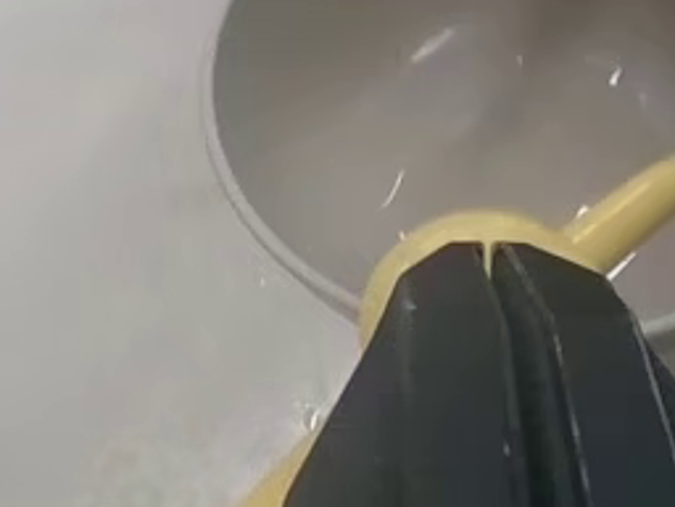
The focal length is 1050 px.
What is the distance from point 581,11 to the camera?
0.247 metres

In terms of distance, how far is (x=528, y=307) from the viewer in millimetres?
76

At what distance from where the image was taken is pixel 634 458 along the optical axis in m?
0.064

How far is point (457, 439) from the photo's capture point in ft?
0.212

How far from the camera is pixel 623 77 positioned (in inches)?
9.53

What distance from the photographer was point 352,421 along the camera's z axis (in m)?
0.071

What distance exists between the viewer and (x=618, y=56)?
0.244 metres

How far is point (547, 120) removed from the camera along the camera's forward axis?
0.821 ft
